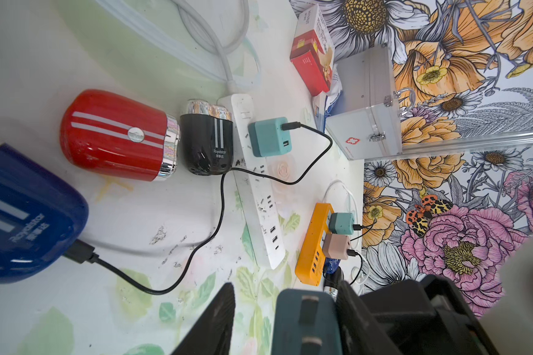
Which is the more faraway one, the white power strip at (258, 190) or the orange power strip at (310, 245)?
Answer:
the orange power strip
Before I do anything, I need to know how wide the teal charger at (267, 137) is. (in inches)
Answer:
2 in
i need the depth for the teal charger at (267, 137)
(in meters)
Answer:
0.24 m
